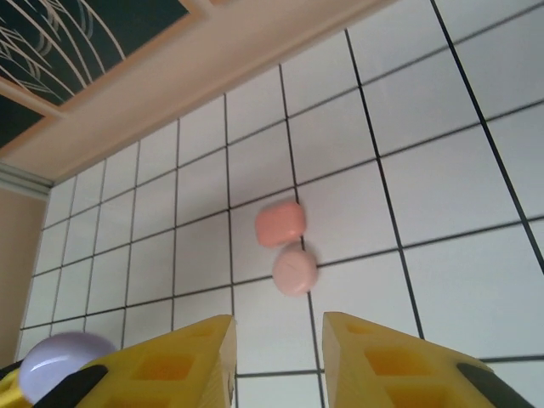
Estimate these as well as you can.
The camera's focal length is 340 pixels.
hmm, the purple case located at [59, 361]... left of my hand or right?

Left

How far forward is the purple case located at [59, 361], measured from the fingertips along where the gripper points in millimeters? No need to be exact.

49 millimetres

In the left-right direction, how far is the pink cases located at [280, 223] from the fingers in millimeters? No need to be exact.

Right by 7 millimetres

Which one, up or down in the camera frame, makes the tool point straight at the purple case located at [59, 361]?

Down

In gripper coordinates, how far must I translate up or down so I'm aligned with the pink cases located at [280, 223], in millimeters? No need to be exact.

Down by 109 millimetres

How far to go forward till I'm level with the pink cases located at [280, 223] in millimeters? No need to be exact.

258 millimetres

